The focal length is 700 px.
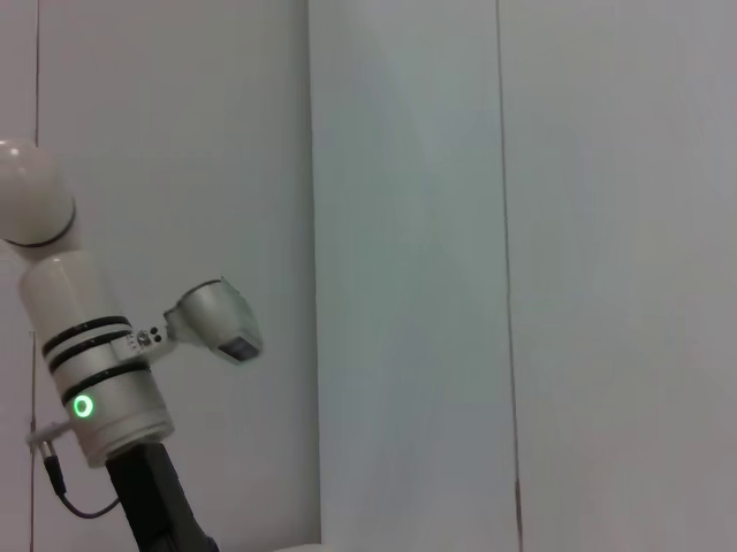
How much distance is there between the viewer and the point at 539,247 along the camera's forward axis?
0.652 meters

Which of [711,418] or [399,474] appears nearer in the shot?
[711,418]

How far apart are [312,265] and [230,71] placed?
305 mm

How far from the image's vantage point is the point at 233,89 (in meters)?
1.016

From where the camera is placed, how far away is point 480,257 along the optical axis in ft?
2.353

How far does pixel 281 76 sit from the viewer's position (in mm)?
1058

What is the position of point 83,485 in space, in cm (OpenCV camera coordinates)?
(-36.1, 25.7, 87.0)

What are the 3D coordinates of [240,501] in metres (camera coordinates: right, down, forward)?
(-0.189, 0.311, 0.974)

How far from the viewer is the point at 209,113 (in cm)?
99.4

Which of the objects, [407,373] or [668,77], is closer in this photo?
[668,77]

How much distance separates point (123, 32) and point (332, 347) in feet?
1.671

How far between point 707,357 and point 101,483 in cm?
71.9

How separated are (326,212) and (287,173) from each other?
11.6cm

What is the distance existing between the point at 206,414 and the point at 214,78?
475 mm

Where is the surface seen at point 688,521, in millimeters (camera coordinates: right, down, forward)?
(232, 181, 524)

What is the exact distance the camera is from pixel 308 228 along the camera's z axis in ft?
3.480

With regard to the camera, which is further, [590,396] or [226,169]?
[226,169]

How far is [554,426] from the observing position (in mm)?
634

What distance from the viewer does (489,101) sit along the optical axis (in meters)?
0.711

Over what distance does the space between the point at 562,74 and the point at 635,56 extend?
0.073 m

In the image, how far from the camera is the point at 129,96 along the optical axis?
940mm
